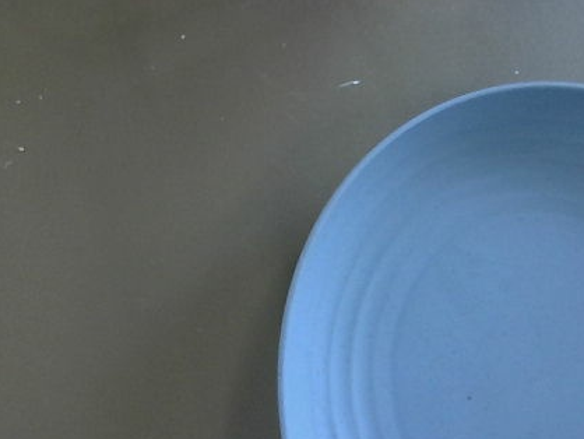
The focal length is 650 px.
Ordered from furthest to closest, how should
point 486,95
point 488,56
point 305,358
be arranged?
1. point 488,56
2. point 486,95
3. point 305,358

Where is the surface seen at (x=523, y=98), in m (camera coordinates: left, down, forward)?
(-0.091, -0.047, 0.252)

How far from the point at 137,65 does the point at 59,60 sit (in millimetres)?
30

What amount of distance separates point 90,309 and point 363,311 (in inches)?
3.97

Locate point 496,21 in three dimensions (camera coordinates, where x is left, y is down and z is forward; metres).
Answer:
(-0.093, -0.090, 0.291)

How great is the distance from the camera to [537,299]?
0.261 metres

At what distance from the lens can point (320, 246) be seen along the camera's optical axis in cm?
22.8

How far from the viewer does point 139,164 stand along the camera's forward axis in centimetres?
25.4

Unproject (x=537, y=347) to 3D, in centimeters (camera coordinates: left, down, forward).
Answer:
(-9.7, 5.1, 25.6)

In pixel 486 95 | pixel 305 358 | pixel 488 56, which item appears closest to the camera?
pixel 305 358

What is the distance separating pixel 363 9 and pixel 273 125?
69 millimetres

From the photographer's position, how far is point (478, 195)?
0.265 m

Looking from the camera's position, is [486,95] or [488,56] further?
[488,56]

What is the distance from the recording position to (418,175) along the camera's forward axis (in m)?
0.252

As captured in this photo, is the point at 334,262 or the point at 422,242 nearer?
the point at 334,262

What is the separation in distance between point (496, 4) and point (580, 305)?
0.139 metres

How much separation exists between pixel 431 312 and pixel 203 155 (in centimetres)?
10.9

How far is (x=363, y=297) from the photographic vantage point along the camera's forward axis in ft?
0.810

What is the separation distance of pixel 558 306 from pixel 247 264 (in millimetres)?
126

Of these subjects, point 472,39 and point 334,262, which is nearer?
point 334,262

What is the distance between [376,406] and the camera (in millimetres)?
241

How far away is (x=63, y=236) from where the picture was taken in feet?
0.799

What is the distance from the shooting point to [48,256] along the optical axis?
0.241 metres
